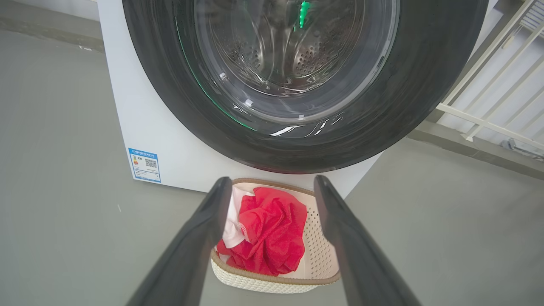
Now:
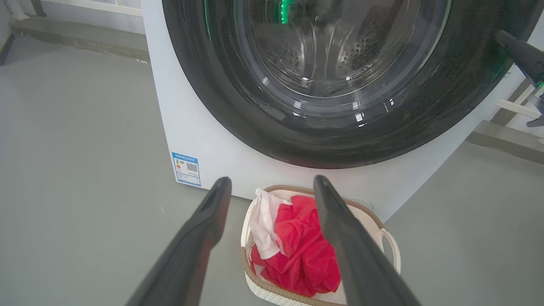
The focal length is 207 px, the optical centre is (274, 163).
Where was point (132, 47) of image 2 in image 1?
[74, 33]
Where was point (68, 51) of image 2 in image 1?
out of view
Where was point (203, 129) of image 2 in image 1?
[164, 125]
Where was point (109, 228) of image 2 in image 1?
[60, 232]
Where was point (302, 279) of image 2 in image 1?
[265, 262]
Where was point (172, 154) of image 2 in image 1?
[129, 149]
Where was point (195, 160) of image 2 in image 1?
[155, 156]
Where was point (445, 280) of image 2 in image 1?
[385, 253]
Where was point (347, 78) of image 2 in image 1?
[304, 79]
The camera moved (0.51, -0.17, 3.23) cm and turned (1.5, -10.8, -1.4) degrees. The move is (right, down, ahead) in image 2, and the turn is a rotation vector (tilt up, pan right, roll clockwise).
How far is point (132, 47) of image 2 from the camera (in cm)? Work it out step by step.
Same point in image 1: (74, 33)
Lens distortion: too large to triangulate
Estimated depth ≈ 112.9 cm
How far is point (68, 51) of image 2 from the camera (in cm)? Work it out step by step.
Same point in image 1: out of view, so can't triangulate
Estimated depth ≈ 115.7 cm
